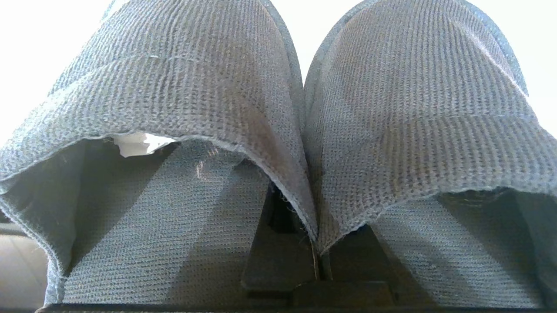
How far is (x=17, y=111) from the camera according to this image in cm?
44.6

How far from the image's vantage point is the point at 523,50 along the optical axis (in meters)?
0.405

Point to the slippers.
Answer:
(300, 131)
